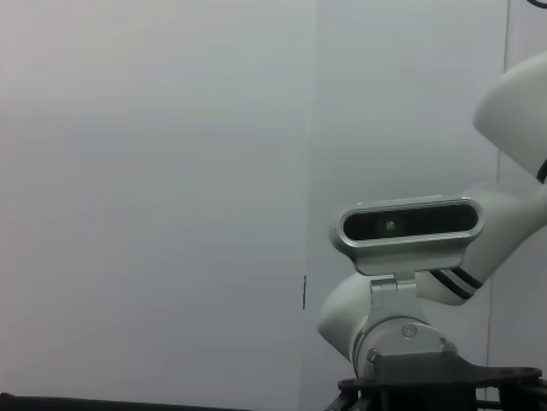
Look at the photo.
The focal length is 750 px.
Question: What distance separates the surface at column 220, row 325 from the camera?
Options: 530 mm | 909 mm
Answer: 909 mm

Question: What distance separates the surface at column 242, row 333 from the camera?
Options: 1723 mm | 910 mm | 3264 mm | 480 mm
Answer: 910 mm

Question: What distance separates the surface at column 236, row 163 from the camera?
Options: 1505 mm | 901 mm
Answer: 901 mm

